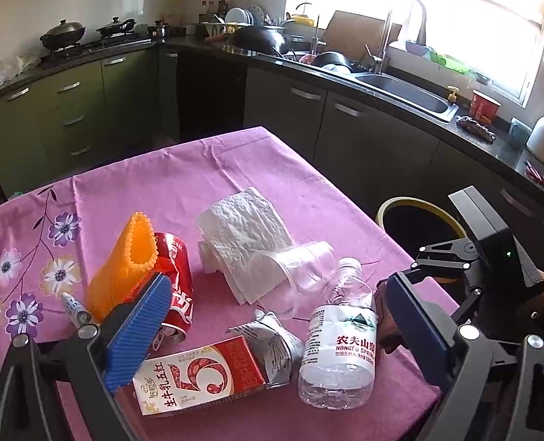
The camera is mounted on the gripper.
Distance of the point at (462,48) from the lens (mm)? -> around 813 mm
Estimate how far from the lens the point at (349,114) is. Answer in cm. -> around 78.6 cm
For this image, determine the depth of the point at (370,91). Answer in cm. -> around 75.6 cm
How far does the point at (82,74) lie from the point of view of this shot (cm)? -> around 112.1 cm
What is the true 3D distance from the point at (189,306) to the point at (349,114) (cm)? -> around 75.6 cm
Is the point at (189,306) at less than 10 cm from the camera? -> no
